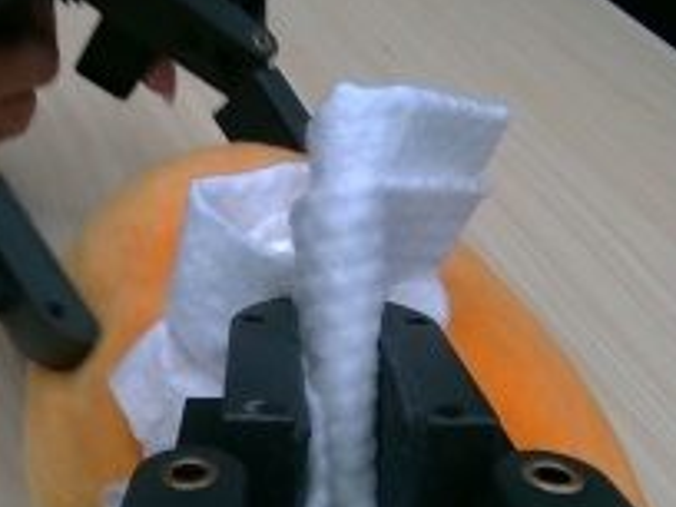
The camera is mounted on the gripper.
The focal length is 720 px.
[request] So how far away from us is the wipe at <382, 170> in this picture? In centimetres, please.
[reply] Roughly 10.0 centimetres
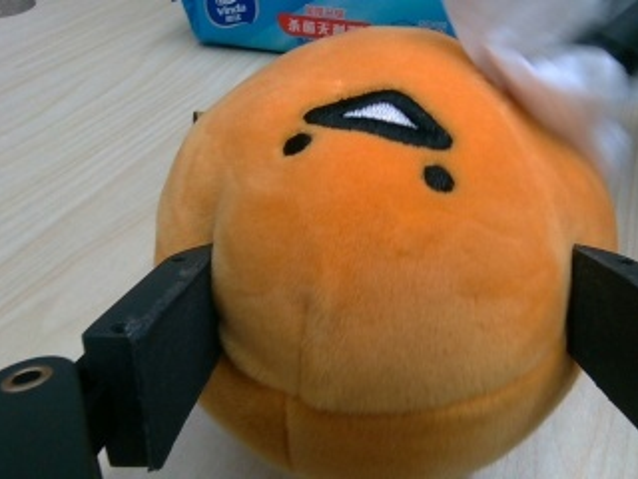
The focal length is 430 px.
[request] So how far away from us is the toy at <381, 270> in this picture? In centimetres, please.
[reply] Roughly 7.1 centimetres
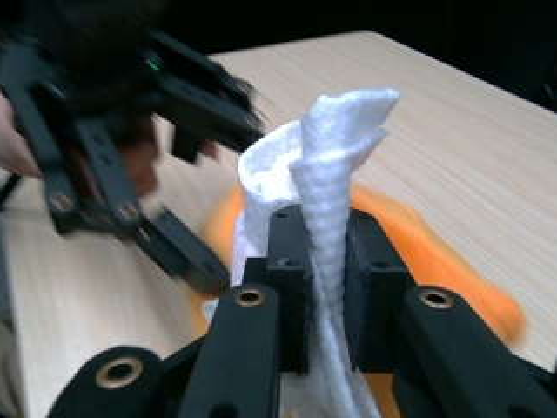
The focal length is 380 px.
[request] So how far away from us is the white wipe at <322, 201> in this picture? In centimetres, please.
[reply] Roughly 8.9 centimetres
